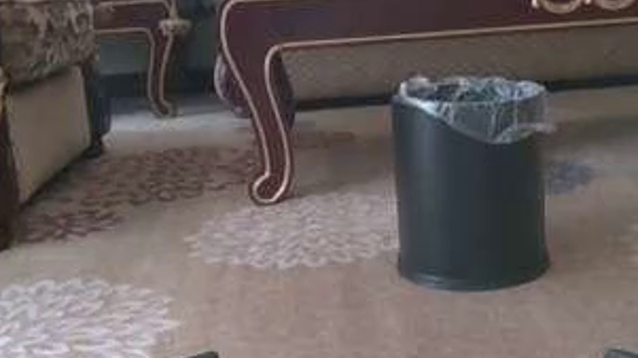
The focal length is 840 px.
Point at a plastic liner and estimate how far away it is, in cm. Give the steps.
Location: (497, 111)
Opposite edges: (422, 110), (547, 110)
Apparent size = 547 - 422 = 125 px
True size ~ 16.3 cm
Distance = focal length * true size / apparent size = 840 * 16.3 / 125 = 109.5 cm
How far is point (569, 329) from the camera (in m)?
1.011
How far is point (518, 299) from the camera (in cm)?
111.2
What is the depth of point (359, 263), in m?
1.300
